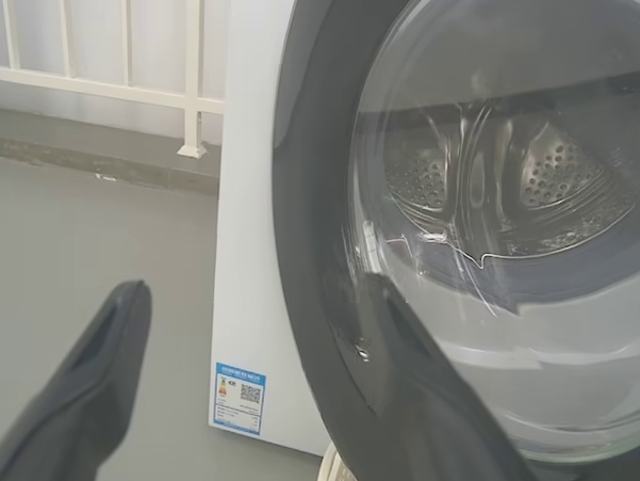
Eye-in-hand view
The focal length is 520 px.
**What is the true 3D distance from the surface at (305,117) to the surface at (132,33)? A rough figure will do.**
0.96 m

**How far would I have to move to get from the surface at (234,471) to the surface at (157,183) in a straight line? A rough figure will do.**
0.87 m

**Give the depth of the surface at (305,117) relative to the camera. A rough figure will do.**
0.46 m

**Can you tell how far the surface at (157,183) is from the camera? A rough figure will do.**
1.37 m

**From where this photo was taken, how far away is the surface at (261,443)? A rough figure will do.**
0.74 m

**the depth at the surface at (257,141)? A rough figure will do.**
0.51 m

